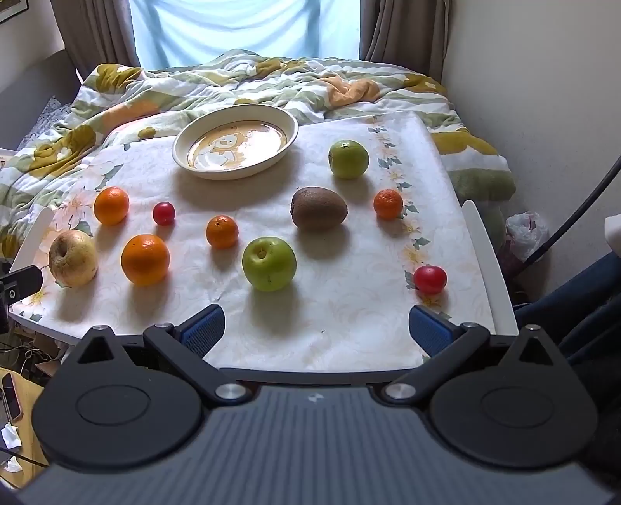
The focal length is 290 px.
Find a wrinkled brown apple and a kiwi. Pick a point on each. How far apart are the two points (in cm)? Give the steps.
Wrinkled brown apple: pixel (72, 251), depth ≈ 25.0 cm
Kiwi: pixel (318, 209), depth ≈ 31.4 cm
Gap across the image ≈ 29.0 cm
Depth gap = 31.4 − 25.0 = 6.4 cm
Total distance = √(gap across the image² + depth gap²) = √(29.0² + 6.4²) = 29.7 cm
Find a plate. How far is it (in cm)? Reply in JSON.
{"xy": [236, 141], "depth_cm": 44.7}
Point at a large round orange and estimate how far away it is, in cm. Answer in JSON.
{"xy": [145, 258], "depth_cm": 26.2}
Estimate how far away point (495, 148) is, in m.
0.877
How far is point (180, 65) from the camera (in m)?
1.378
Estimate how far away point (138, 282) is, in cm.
26.6
